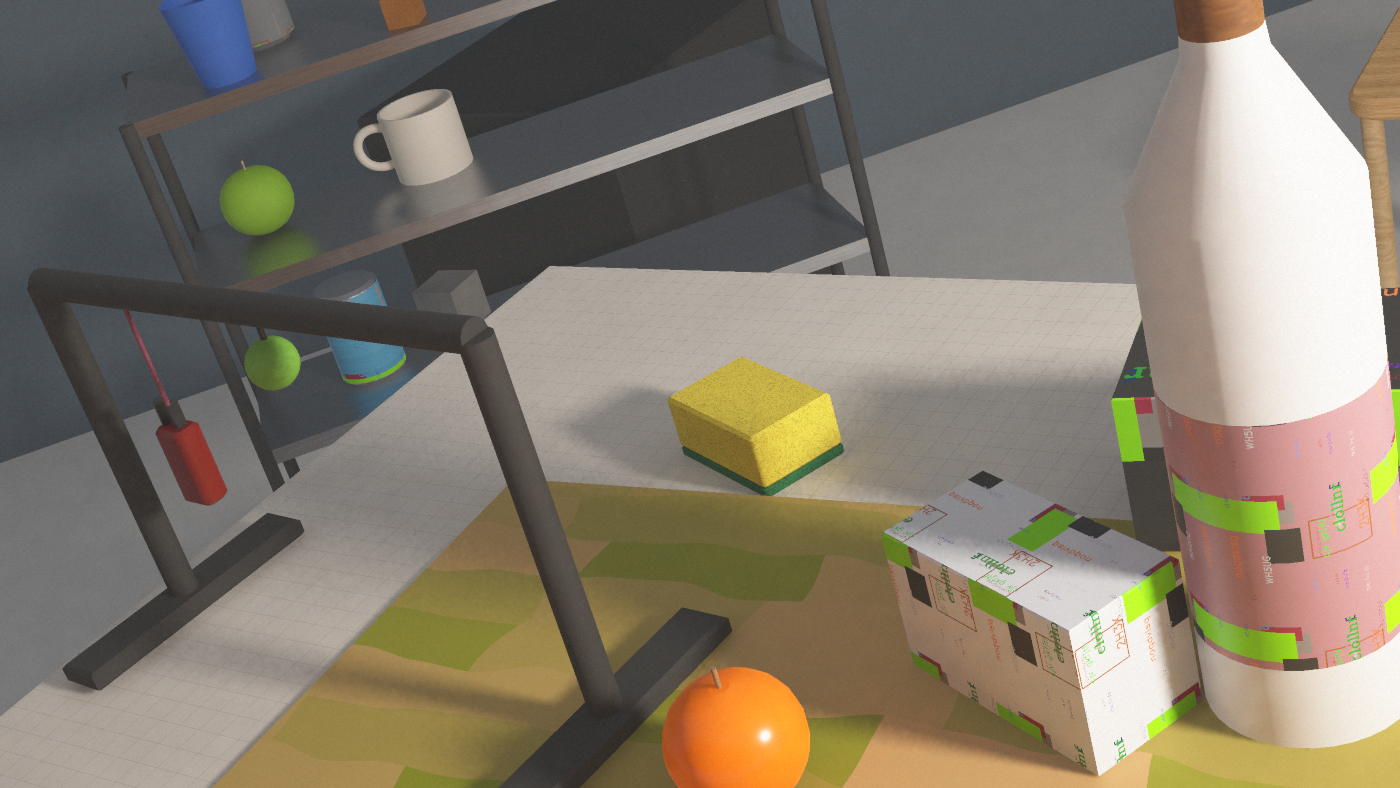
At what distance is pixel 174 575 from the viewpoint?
1.10 m

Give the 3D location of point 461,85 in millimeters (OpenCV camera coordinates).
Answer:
(-342, -442, 2725)

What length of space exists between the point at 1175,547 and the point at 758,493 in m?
0.25

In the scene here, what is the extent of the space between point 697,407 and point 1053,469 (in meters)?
0.21

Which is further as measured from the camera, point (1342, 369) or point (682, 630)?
point (682, 630)

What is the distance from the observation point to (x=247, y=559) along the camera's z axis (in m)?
1.13

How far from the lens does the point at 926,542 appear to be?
83.8 cm

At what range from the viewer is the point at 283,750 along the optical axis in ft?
3.16

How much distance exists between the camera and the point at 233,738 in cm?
98.8

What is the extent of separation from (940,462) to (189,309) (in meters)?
0.41

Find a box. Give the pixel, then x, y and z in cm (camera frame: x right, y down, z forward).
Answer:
[1045, 618], at (14.0, 9.1, 76.8)

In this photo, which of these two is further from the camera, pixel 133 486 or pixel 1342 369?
pixel 133 486

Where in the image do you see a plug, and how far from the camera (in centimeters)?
[188, 455], 101.4 centimeters

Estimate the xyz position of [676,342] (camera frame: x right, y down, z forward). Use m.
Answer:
(-0.016, -0.034, 1.263)

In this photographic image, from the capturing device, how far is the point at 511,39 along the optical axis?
9.406 feet

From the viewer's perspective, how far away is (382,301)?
6.845 feet

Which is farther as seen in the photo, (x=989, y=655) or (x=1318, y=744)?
(x=989, y=655)

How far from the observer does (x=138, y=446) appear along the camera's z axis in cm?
357.0

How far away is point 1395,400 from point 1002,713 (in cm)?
21.9
